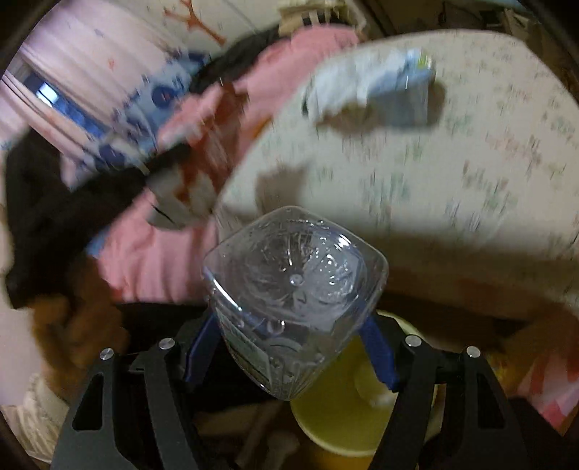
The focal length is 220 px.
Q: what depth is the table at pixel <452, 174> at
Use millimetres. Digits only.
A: 127
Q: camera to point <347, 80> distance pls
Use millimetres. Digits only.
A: 191
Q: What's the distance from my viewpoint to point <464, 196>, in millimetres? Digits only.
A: 115
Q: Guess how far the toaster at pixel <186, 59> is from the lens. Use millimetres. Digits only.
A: toaster not visible
